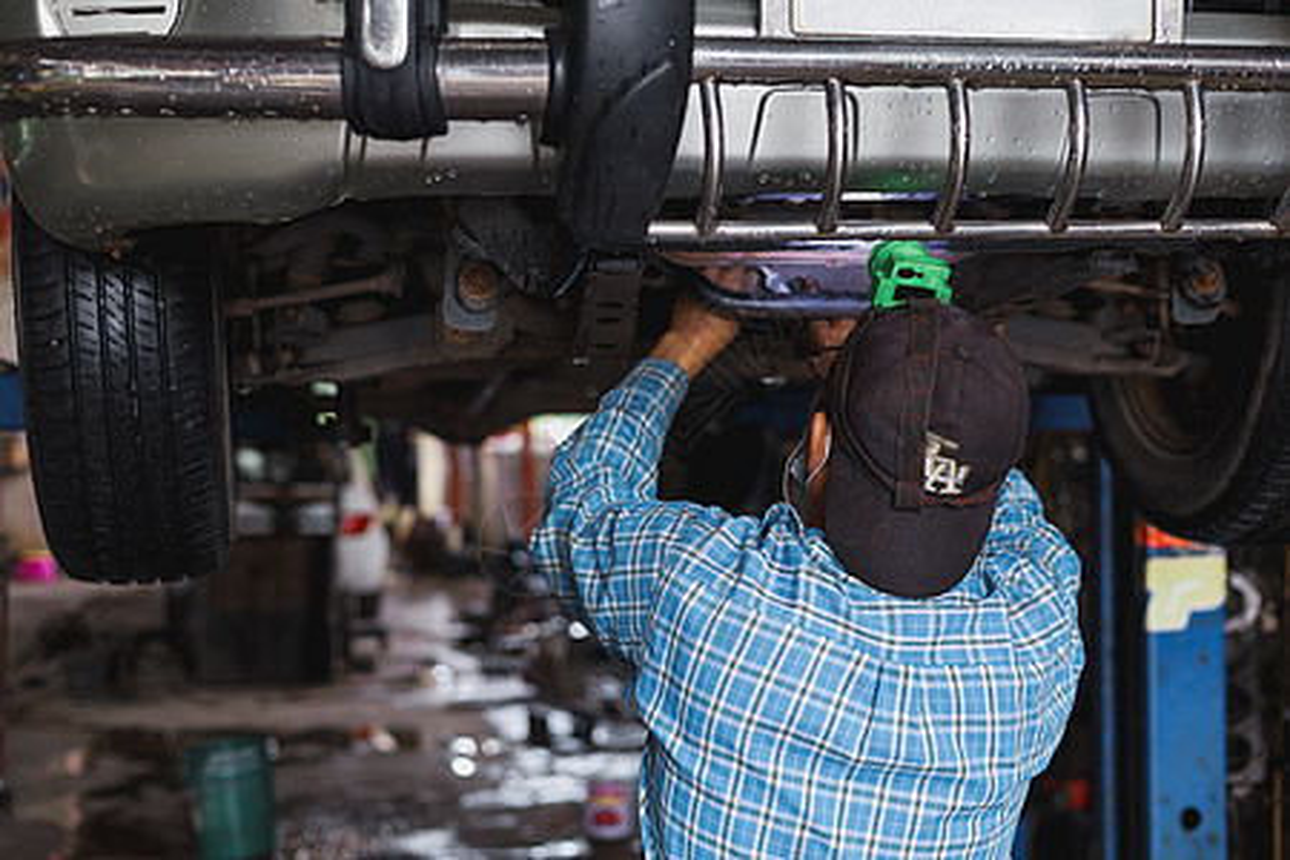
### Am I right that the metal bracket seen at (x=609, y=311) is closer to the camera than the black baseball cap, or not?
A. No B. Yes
A. No

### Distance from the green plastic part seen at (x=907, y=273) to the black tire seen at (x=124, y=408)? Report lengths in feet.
3 ft.

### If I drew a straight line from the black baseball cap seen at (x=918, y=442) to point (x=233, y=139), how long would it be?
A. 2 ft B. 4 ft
A. 2 ft

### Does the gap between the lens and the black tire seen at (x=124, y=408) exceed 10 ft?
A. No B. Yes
A. No

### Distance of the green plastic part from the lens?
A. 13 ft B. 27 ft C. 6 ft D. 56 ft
C. 6 ft

